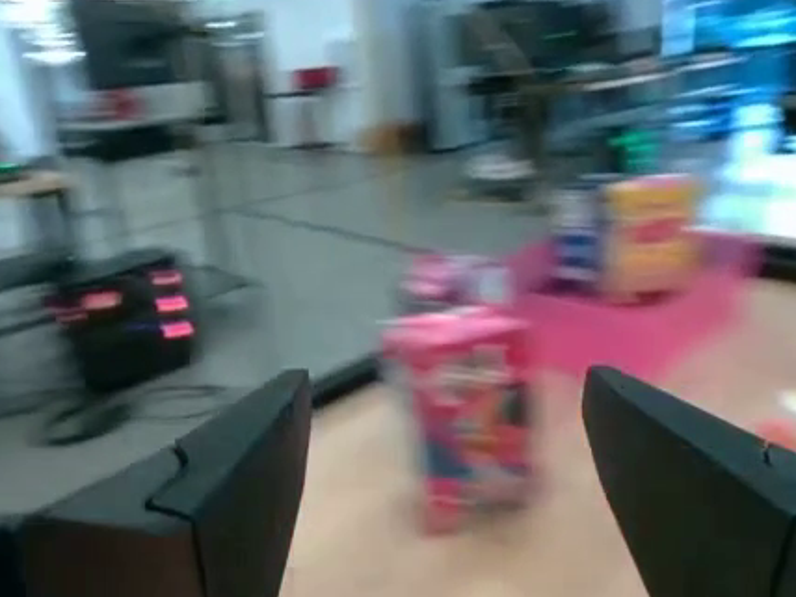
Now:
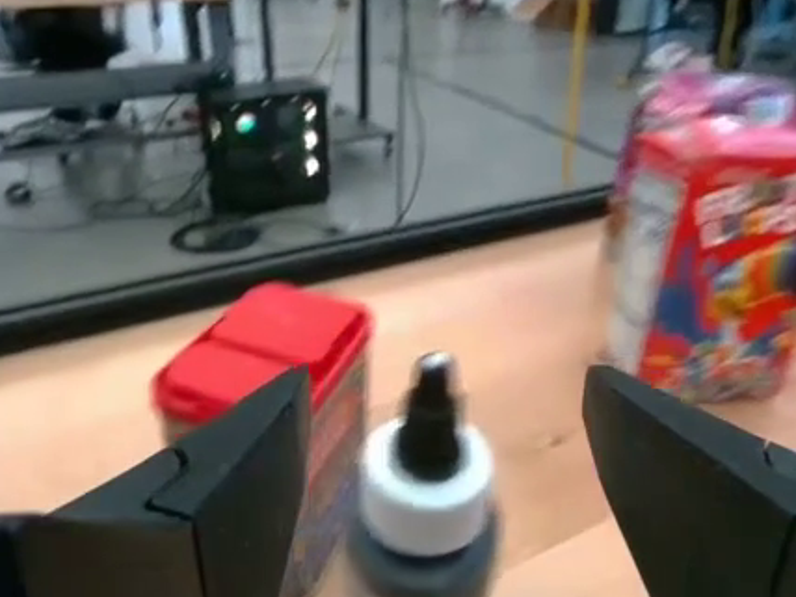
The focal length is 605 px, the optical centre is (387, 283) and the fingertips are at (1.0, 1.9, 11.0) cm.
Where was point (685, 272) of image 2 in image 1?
[436, 429]
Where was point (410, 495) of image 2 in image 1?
out of view
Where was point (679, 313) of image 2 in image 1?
[441, 460]
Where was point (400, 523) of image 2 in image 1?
out of view
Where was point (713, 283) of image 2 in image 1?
[457, 432]
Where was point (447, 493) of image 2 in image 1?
out of view
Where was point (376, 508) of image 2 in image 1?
out of view
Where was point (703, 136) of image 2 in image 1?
[418, 334]
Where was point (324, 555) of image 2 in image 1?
out of view
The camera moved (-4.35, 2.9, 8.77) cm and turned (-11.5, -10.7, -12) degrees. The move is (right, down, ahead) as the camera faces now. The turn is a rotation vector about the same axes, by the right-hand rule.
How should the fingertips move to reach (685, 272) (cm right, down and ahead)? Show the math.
Match in image 1: (436, 429)
Lens distortion: small
Corrected for the turn = (436, 429) rotated by (11.5, 10.7, 12) degrees = (530, 326)
Disparity in x = 530 - 685 = -155 px
Pixels from centre = 530 - 387 = 143 px
Depth = (focal length · move right - pixels from centre · move ahead) / disparity = (605 · (-4.35) - 143 · 8.77) / (-155) = (-2631.75 - 1254.11) / (-155) = -3885.86 / (-155) = 25.1 cm
Right of the camera = (x - centre x) · depth / focal length = (685 - 387) · 25.1 / 605 = 12.4 cm
Down from the camera = (y - centre y) · depth / focal length = (272 - 283) · 25.1 / 605 = -0.5 cm
Offset = (right, down, depth) - fingertips = (12.4, -0.5, 25.1) - (1.0, 1.9, 11.0) = (11.4, -2.4, 14.1) cm
Would the fingertips close on that exact spot? no
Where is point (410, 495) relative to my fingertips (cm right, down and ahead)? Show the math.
Match in image 1: out of view, so can't triangulate
Depth by eye ≈ 12.4 cm
Right of the camera = (x - centre x) · depth / focal length = (410 - 387) · 12.4 / 605 = 0.5 cm
Down from the camera = (y - centre y) · depth / focal length = (495 - 283) · 12.4 / 605 = 4.3 cm
Offset = (right, down, depth) - fingertips = (0.5, 4.3, 12.4) - (1.0, 1.9, 11.0) = (-0.5, 2.4, 1.4) cm
Would the fingertips close on that exact spot? no
